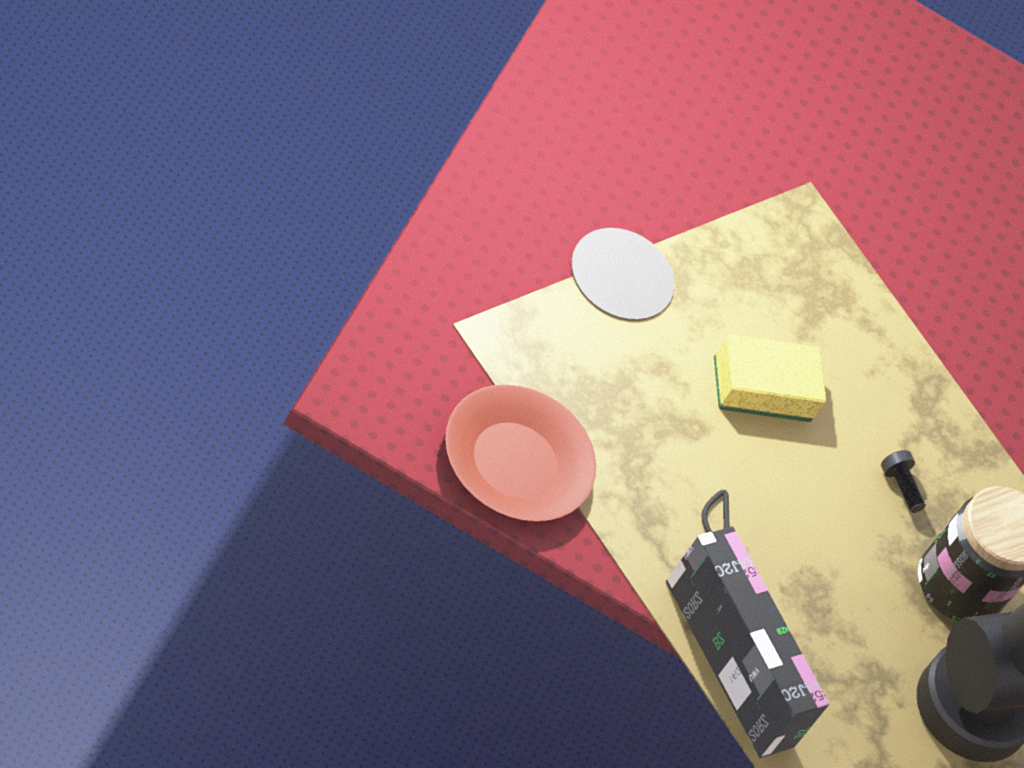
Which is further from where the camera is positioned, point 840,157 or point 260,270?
point 260,270

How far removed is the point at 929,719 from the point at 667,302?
0.467 m

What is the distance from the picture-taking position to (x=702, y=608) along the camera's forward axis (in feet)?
12.326

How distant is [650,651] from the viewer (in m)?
4.510

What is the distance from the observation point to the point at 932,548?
12.706ft

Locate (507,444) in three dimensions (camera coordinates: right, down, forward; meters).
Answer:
(-0.004, 0.054, 3.819)

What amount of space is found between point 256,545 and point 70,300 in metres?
0.335

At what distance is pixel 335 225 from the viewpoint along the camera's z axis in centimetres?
467.7

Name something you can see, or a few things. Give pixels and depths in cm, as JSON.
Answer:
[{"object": "box", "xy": [746, 642], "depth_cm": 370.8}, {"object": "jar", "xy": [977, 556], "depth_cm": 381.0}]

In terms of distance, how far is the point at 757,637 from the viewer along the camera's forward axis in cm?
369.9

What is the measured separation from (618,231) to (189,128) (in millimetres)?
833

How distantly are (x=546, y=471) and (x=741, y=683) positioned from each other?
26.4cm

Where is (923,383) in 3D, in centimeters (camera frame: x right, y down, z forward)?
(38.6, 0.0, 402.4)

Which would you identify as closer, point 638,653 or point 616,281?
point 616,281

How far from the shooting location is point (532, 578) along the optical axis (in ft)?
14.798

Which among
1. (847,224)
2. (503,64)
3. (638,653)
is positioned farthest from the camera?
(503,64)

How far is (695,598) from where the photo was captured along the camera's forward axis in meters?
3.763

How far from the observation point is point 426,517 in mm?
4508
